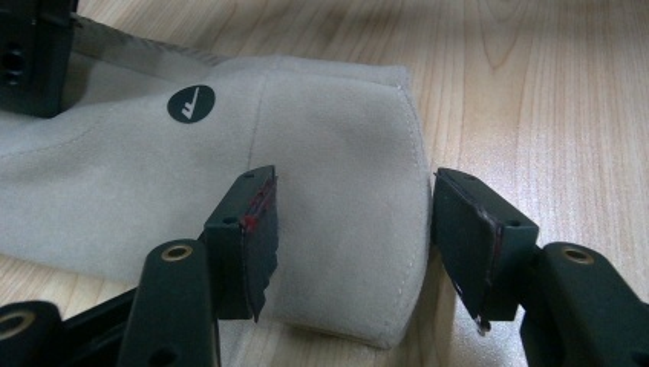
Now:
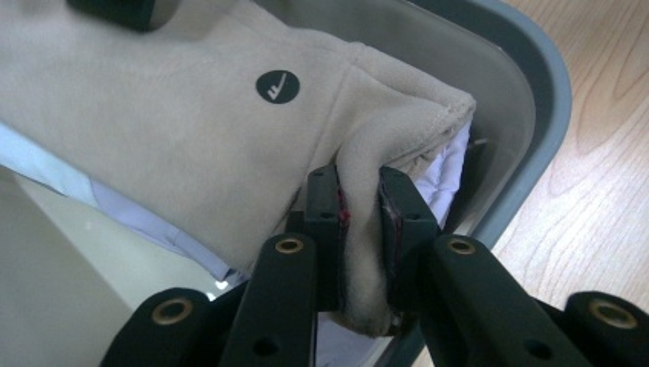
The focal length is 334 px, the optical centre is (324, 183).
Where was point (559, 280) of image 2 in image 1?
out of view
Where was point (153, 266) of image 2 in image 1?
out of view
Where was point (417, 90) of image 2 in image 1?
moved
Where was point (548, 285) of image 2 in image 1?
out of view
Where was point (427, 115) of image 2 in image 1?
moved
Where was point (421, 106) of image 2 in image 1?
moved
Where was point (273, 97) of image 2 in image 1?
moved
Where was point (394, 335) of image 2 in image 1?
moved
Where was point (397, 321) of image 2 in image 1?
moved
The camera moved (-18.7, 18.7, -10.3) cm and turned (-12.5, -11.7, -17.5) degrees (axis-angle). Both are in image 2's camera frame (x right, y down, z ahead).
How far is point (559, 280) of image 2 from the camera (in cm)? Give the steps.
In image 1: out of view, so can't triangulate
Estimated depth ~ 15.4 cm
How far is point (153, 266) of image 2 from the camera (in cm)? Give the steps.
In image 1: out of view, so can't triangulate
Estimated depth ~ 18.2 cm
